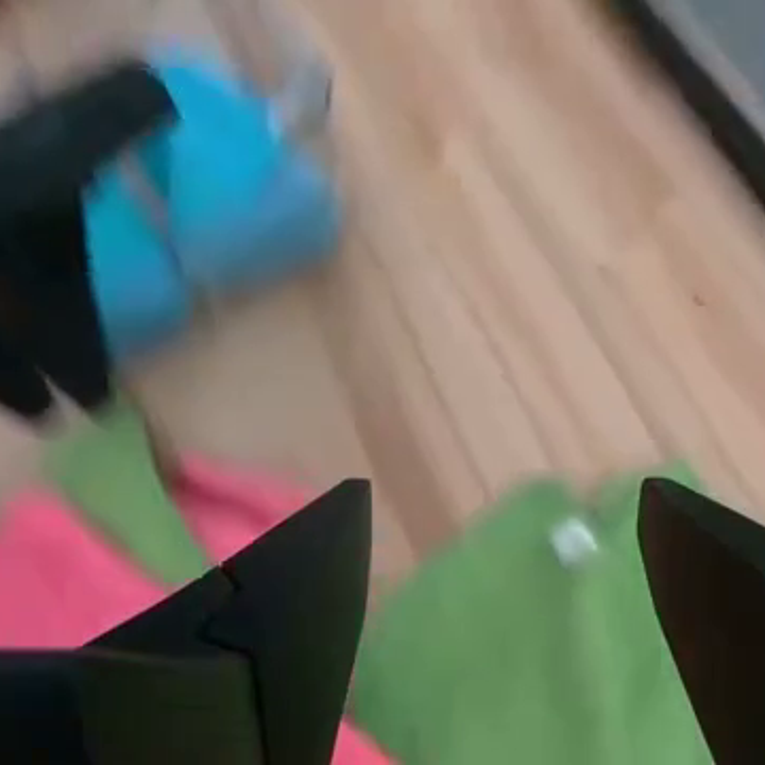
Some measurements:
[request] Specify the displacement of the fingertips to the pink cloth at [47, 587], resolved along the gripper's left-right, up-down and forward-back axes. Roughly is fine.
[reply] Left 19cm, then down 14cm, then forward 16cm
[request] how much up/down does the arm need to go, in the tool frame, to face the green towel at [515, 666] straight on
Roughly is fine.
[reply] Down 18cm
[request] How far ahead along the tool axis is the green towel at [515, 666] from the TCP? Roughly is fine.
[reply] 16cm
